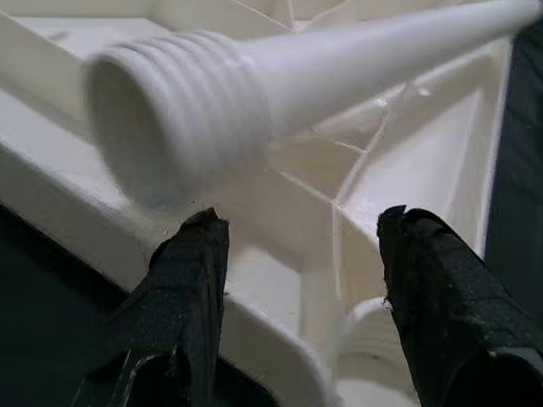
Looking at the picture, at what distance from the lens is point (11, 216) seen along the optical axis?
0.144m

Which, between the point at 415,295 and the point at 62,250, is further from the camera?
the point at 62,250

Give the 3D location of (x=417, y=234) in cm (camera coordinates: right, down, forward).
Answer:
(2.9, 0.6, 8.3)

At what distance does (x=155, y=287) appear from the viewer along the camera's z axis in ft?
0.230

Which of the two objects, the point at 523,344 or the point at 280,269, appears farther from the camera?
the point at 280,269

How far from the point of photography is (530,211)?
9.19 inches

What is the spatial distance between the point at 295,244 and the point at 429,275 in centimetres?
7.7

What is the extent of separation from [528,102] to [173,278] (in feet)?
1.212

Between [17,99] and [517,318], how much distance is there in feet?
0.572

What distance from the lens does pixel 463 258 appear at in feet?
0.247

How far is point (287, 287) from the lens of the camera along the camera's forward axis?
14.2 cm

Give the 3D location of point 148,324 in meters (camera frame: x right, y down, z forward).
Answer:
(-0.018, 0.018, 0.063)

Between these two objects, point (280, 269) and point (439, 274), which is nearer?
point (439, 274)

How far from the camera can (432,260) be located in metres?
0.075

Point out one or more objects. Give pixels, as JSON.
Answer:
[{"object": "corner socket", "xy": [372, 353]}]

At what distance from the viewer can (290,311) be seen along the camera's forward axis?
137mm

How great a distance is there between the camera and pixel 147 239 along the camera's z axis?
11.0 centimetres
